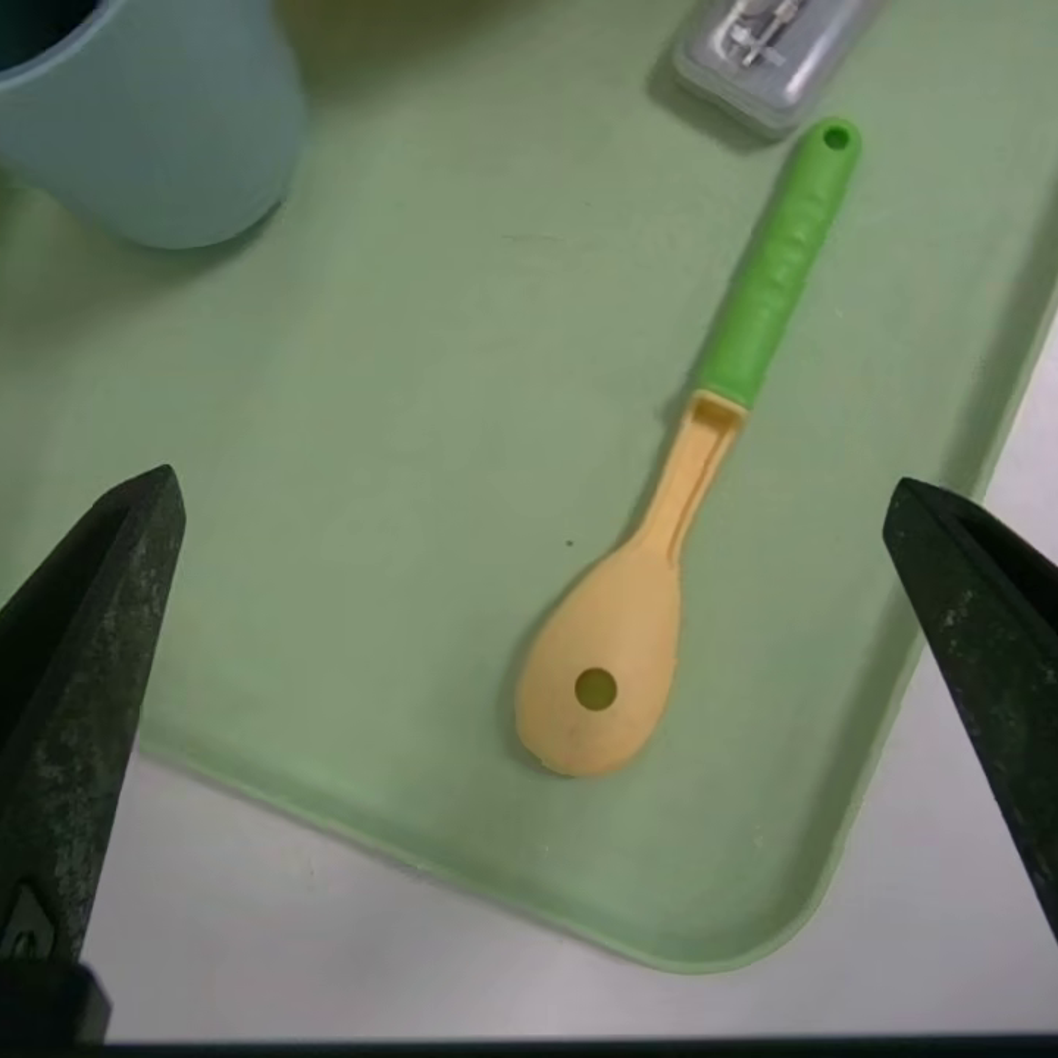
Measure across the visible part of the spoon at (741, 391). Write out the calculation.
True size ~ 16.6 cm
Endpoints: (553, 768), (857, 159)
Apparent size = sqrt((857 - 553)**2 + (768 - 159)**2) = 681 px
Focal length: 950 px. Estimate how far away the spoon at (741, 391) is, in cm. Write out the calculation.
Distance from the camera = focal length * true size / apparent size = 950 * 16.6 / 681 = 23.2 cm
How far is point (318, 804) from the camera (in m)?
0.25
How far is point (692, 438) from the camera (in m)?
0.23
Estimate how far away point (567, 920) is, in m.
0.24
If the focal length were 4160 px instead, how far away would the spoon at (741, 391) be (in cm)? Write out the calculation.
Distance from the camera = focal length * true size / apparent size = 4160 * 16.6 / 681 = 101.4 cm
